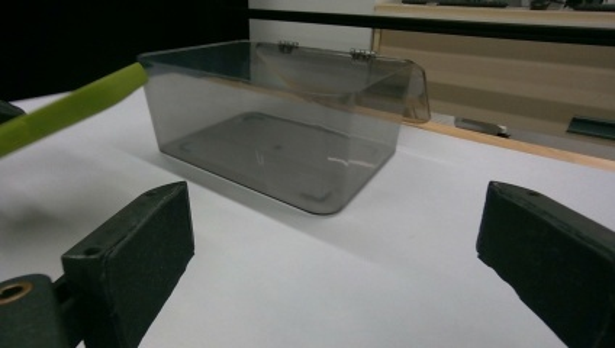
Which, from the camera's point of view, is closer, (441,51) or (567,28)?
(567,28)

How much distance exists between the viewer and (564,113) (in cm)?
114.4

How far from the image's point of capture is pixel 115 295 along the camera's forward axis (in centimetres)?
5.9

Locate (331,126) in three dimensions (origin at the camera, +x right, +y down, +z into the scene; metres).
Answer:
(0.016, -0.031, 0.212)

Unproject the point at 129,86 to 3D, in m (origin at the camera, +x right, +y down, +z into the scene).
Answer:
(-0.101, -0.050, 0.179)

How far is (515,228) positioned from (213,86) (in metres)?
0.227

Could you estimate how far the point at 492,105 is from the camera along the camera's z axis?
4.132 feet

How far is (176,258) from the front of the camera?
0.263 ft

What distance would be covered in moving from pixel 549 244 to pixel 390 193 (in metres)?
0.211

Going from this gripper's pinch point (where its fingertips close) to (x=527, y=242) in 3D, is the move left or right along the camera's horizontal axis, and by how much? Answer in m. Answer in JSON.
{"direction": "right", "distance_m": 0.045}

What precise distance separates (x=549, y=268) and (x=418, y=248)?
0.154 m

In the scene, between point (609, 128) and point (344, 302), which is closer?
point (344, 302)

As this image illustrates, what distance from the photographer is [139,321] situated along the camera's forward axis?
66 mm

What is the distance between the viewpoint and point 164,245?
7.5 centimetres

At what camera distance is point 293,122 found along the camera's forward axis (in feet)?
0.722

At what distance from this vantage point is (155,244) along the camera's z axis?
7.2 cm

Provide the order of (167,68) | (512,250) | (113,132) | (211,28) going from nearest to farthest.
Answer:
(512,250)
(167,68)
(113,132)
(211,28)

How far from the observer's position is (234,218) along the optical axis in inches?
9.67

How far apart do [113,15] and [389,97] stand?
56.33 inches

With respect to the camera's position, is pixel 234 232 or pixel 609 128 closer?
pixel 234 232

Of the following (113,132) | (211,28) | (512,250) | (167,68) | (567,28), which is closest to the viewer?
(512,250)

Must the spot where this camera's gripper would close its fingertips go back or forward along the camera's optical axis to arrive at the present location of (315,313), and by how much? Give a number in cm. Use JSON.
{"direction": "forward", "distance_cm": 6.1}

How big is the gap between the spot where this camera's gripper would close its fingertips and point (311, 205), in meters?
0.135

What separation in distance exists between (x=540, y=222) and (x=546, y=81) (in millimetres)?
1375

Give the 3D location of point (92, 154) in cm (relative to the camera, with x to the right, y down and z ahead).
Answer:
(-23.0, -2.0, 33.4)

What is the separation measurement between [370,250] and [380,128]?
0.361ft

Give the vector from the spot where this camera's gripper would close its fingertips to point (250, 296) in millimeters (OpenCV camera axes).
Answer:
(-42, 65, 70)
